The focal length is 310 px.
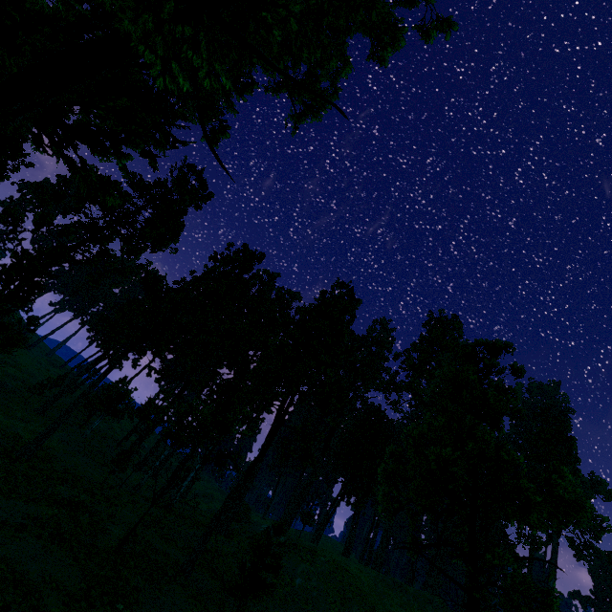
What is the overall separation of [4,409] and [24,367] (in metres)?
21.6

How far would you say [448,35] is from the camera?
17.7 m

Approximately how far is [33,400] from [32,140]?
119 ft

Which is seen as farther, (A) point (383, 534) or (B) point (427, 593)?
(A) point (383, 534)

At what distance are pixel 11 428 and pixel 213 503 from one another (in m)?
40.4

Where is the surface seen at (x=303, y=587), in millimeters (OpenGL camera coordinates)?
(-194, -22893, -24875)

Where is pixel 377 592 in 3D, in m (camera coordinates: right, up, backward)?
(6.96, -27.96, -29.88)

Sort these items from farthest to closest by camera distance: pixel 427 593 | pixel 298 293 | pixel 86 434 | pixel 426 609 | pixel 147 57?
pixel 298 293, pixel 86 434, pixel 427 593, pixel 426 609, pixel 147 57

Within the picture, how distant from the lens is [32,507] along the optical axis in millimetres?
16203

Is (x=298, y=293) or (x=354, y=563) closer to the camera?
(x=354, y=563)

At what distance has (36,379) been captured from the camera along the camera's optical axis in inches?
1994

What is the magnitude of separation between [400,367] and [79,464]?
46315 millimetres

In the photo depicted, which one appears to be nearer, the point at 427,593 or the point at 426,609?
the point at 426,609

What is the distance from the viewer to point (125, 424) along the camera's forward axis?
7288cm

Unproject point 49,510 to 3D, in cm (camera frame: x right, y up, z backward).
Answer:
(-1398, -1111, -1666)

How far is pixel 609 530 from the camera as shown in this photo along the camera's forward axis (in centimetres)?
1202

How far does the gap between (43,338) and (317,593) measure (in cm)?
7509

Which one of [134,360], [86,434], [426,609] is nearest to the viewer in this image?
[426,609]

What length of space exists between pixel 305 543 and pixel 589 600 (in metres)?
91.4

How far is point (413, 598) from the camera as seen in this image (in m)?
31.8

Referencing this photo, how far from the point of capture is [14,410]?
1371 inches

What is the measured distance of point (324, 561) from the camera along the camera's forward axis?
2859 centimetres

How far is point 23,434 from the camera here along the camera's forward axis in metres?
28.1
